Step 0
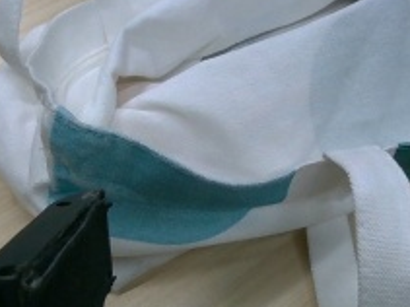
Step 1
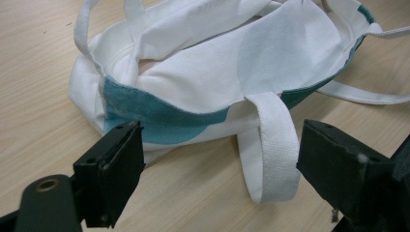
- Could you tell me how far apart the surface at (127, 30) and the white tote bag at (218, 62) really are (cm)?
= 10.1
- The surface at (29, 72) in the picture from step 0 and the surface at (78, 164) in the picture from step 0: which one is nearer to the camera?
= surface at (78, 164) in the picture from step 0
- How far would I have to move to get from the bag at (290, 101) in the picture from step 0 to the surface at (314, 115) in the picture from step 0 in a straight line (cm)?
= 1.3
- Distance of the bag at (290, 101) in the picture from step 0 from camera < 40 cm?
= Yep.
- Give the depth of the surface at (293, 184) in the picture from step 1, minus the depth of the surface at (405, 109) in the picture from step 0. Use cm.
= -7.9
